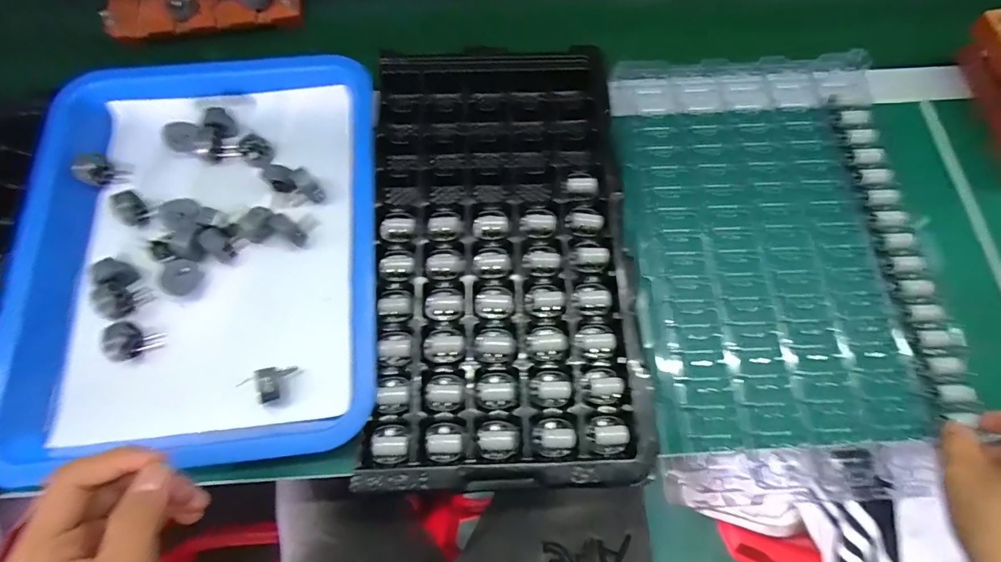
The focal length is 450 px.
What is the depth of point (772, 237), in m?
0.355
